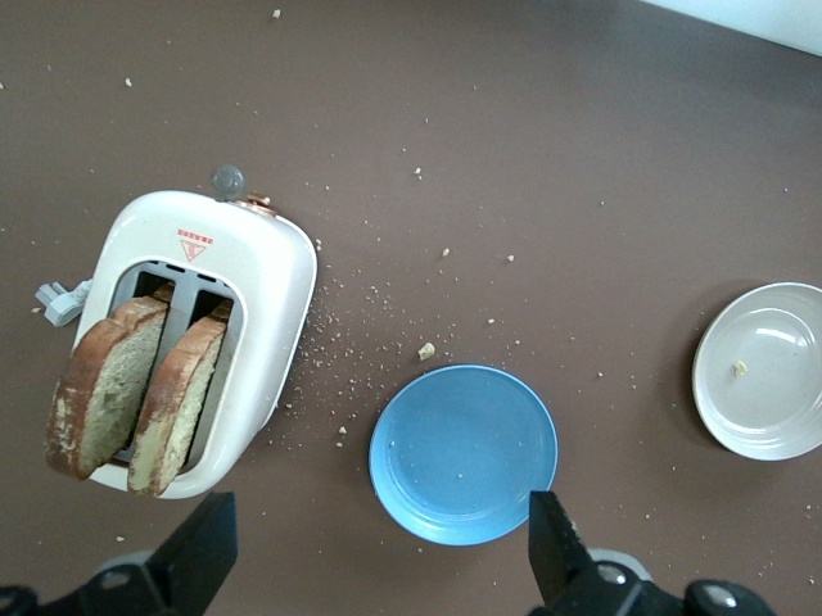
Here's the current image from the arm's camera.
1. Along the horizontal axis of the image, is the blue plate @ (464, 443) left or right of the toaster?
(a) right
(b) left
(a)
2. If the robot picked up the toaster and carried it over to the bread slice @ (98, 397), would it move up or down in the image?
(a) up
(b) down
(b)
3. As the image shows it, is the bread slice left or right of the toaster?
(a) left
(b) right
(a)
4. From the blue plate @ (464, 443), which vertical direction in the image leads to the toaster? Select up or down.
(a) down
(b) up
(b)
